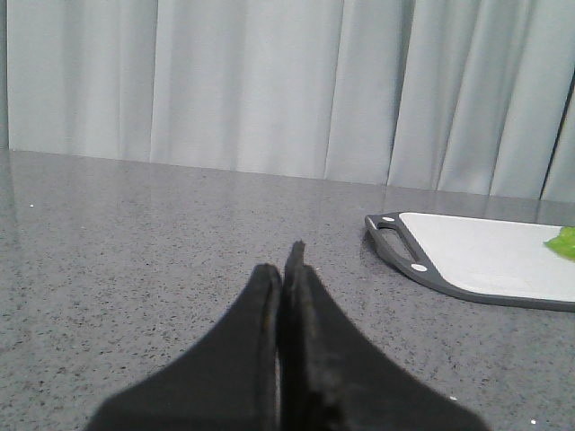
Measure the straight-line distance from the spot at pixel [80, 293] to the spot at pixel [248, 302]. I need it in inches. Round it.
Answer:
About 11 inches
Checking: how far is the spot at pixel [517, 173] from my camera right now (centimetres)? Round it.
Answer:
About 79 centimetres
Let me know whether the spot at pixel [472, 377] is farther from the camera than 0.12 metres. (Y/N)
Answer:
Y
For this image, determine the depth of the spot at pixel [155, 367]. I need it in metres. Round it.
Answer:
About 0.27 metres
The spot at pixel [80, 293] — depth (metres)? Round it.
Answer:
About 0.34 metres
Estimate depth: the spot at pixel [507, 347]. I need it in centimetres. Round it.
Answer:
About 32 centimetres
